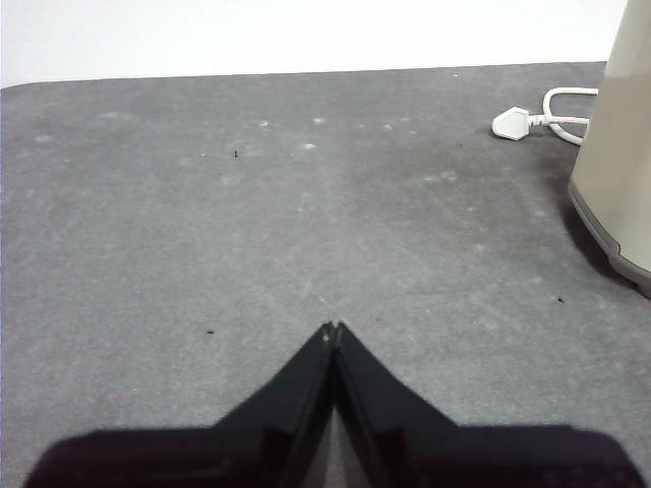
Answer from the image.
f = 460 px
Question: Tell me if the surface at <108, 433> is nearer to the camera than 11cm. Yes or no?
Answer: Yes

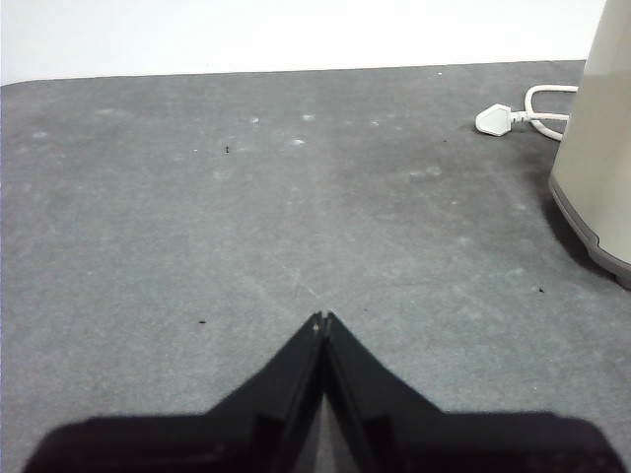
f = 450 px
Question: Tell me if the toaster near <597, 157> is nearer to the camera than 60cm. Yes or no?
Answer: Yes

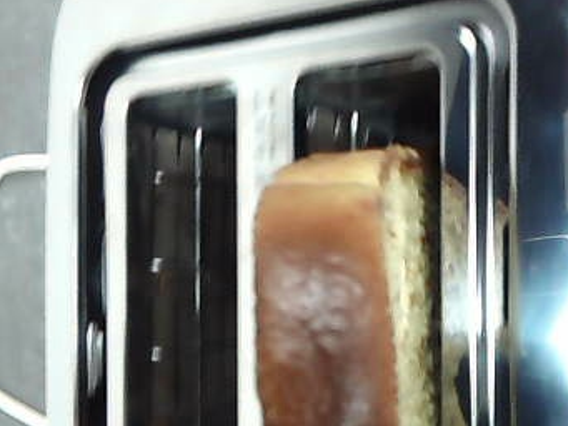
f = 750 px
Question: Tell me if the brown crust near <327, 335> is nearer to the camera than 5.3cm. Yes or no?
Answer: No

